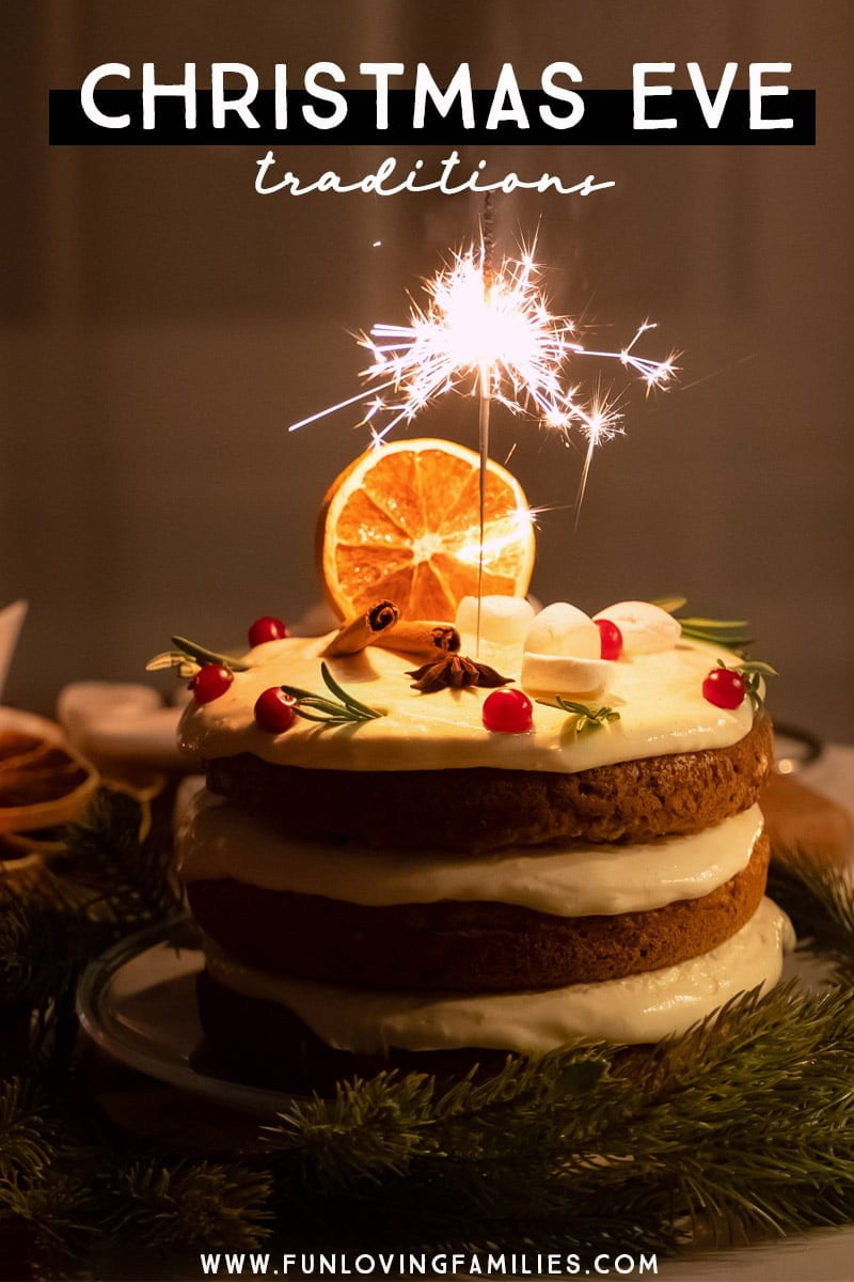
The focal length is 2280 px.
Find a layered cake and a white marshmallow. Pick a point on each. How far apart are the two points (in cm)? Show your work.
Layered cake: at (474, 832), depth: about 64.3 cm
White marshmallow: at (565, 674), depth: about 65.3 cm
Difference across the image: about 5.2 cm
Depth difference = 65.3 - 64.3 = 1.0 cm
Total distance = sqrt(difference across the image^2 + depth difference^2) = sqrt(5.2^2 + 1.0^2) = 5.3 cm
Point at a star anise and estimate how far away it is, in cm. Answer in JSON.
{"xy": [455, 674], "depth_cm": 66.3}
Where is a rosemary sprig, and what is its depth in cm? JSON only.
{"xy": [331, 706], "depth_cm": 64.7}
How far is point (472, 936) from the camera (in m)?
0.650
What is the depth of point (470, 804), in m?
0.640
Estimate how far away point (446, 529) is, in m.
0.729
